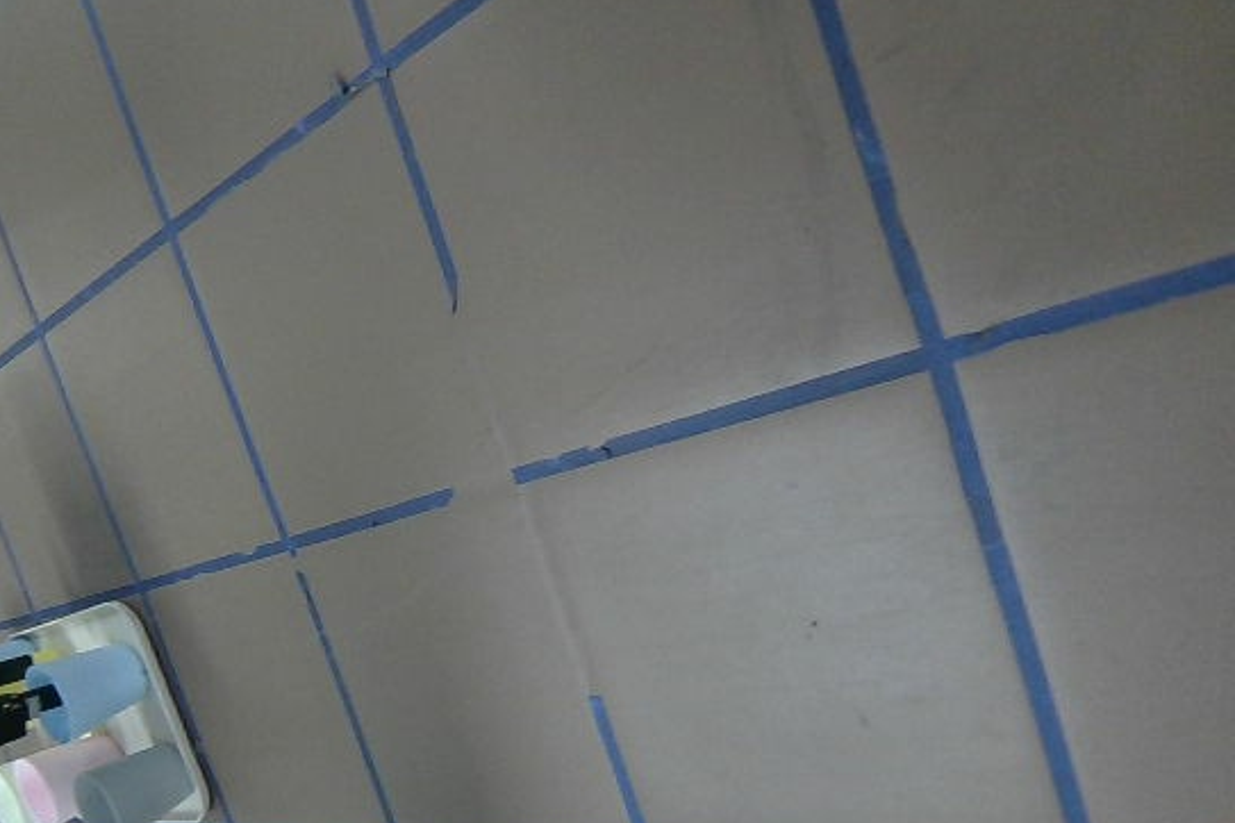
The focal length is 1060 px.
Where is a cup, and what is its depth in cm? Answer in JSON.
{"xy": [130, 792], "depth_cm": 87.8}
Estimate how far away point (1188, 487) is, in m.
0.370
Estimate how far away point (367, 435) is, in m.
0.682
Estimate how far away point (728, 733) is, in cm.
55.5
